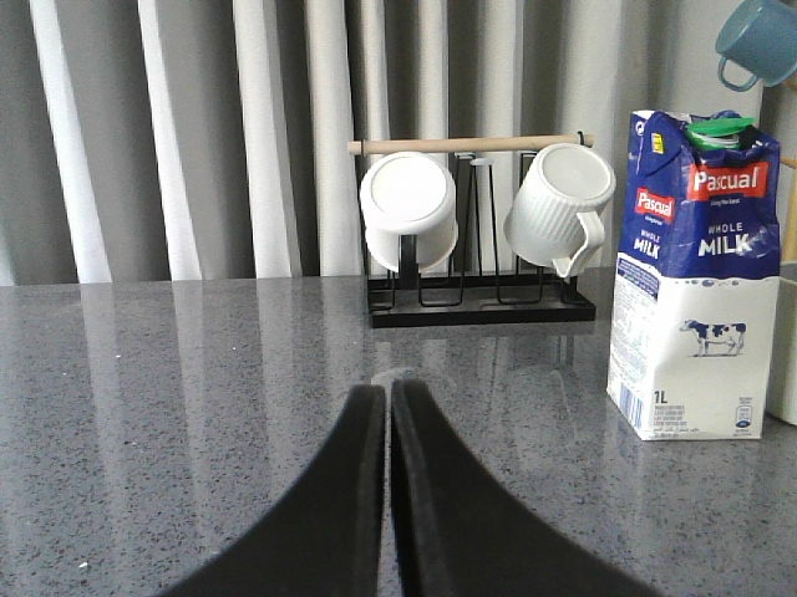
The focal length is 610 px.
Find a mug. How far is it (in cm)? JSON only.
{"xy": [552, 224], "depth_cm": 54.9}
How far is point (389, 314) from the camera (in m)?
0.59
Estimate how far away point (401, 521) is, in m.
0.09
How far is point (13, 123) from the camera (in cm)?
73.5
